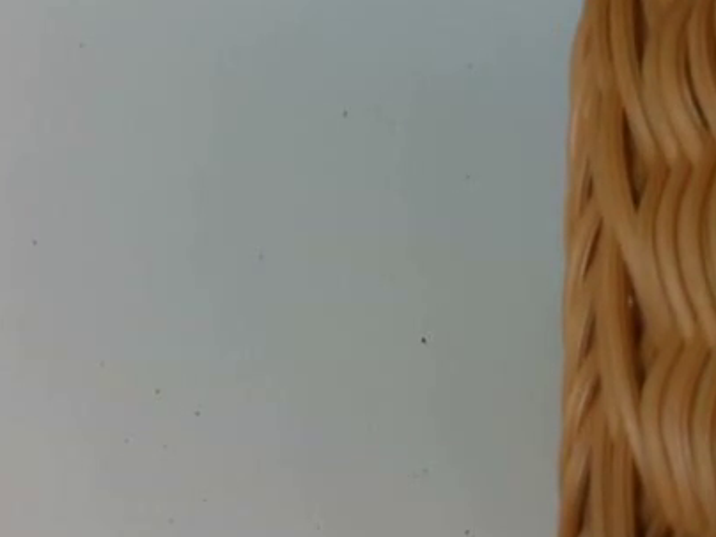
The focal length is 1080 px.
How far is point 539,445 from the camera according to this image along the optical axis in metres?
0.276

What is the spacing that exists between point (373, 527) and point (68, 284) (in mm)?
92

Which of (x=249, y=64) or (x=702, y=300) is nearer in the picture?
(x=702, y=300)

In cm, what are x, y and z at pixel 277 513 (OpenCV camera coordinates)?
(-1.9, 5.8, 25.4)

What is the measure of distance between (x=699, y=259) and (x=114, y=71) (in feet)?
0.632

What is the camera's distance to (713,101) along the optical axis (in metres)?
0.101

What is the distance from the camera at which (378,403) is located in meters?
0.265

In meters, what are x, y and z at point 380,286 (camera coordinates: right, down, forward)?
(0.006, 0.004, 0.272)

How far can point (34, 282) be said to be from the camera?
24.5 cm

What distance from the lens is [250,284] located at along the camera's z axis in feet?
0.864

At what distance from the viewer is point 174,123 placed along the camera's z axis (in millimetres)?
265

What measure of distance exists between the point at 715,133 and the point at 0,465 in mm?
181

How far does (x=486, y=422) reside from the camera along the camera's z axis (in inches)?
10.71

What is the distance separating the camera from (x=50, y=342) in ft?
0.798

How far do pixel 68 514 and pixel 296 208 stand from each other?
91mm

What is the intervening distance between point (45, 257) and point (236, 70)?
0.068 metres

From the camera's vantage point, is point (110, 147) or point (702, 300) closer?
point (702, 300)

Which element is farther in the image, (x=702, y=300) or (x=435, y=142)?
(x=435, y=142)

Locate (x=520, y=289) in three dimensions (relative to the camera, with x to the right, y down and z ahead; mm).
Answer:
(42, 6, 284)

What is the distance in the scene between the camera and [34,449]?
0.237 meters
